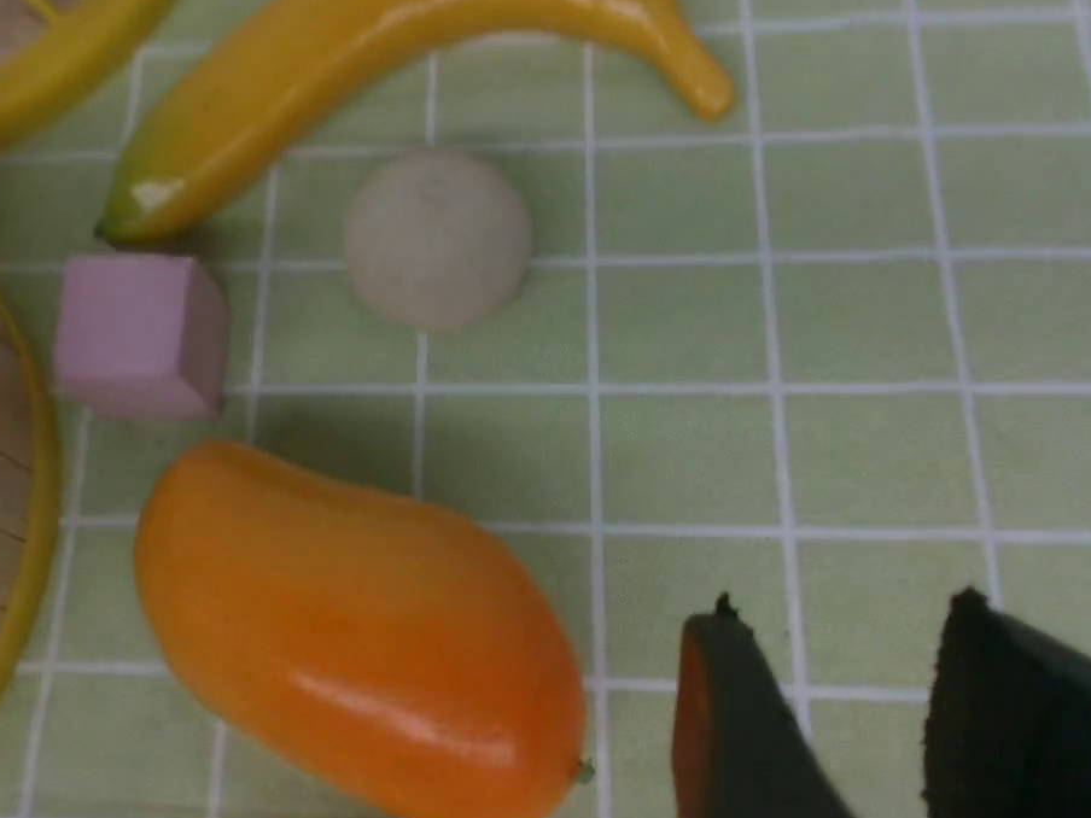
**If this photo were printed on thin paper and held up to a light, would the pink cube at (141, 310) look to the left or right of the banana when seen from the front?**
Left

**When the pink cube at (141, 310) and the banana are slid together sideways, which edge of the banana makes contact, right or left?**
Left

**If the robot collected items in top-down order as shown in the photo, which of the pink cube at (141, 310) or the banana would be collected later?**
The pink cube

